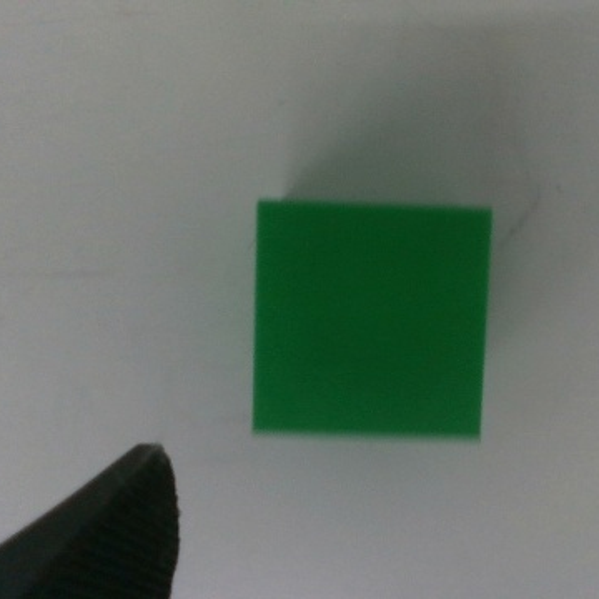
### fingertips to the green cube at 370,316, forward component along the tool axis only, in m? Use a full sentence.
Only counting the approach direction, the green cube at 370,316 is forward of the fingertip plane by 0.044 metres.

